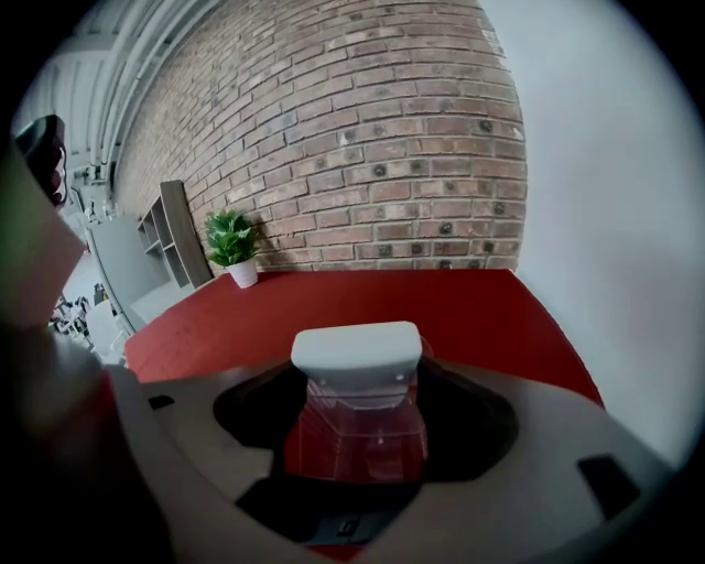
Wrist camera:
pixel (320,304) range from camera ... 0.39 m
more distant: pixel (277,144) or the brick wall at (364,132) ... pixel (277,144)
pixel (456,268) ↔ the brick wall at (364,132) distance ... 0.50 m
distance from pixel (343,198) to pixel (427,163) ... 0.27 m
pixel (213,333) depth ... 0.32 m
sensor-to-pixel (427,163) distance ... 0.38 m
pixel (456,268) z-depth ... 0.50 m
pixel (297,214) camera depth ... 0.54 m
